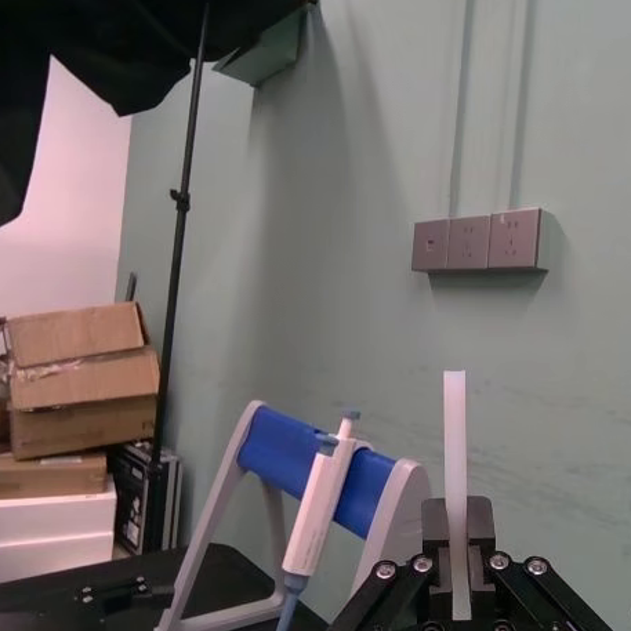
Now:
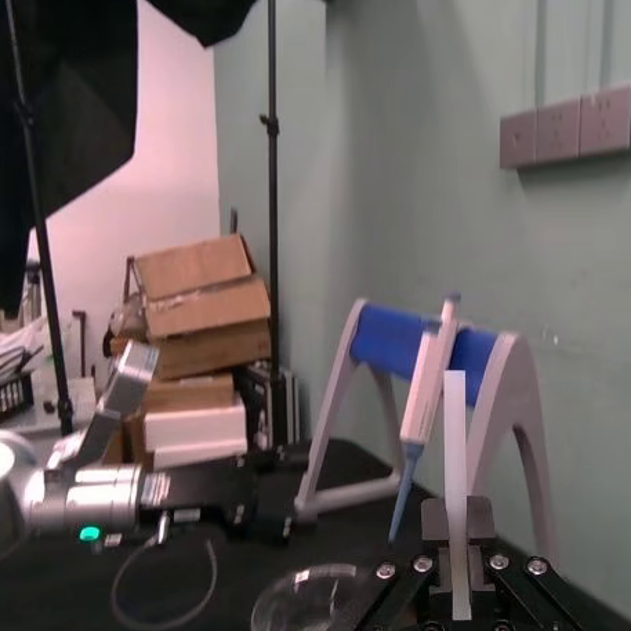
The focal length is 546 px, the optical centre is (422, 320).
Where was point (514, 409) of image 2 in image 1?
[406, 541]
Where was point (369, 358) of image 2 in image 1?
[257, 469]
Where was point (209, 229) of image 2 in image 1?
[102, 292]
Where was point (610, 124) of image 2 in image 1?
[517, 243]
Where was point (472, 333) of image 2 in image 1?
[370, 454]
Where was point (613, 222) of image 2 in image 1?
[517, 335]
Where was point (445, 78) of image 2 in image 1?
[364, 176]
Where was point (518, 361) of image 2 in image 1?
[415, 488]
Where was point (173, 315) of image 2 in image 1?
[44, 385]
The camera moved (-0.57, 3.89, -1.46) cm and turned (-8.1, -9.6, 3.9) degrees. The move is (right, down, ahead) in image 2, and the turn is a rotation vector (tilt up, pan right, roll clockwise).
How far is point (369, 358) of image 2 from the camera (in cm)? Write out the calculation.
Same point in image 1: (257, 469)
Lens distortion: small
Corrected for the turn = (257, 469) rotated by (8.1, 9.6, -3.9) degrees = (363, 392)
Shift in y = 392 - 358 = 34 px
Pixels from centre = 392 - 320 = 72 px
Depth = (focal length * move down - pixels from centre * move ahead) / shift = (546 * 3.89 - 72 * (-1.46)) / 34 = (2123.94 - (-105.12)) / 34 = 2229.06 / 34 = 65.6 cm
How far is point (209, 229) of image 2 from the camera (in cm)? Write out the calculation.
Same point in image 1: (102, 292)
Lens distortion: small
Corrected for the turn = (102, 292) rotated by (8.1, 9.6, -3.9) degrees = (208, 236)
Shift in y = 236 - 229 = 7 px, too small to triangulate
Depth by eye: about 255.5 cm
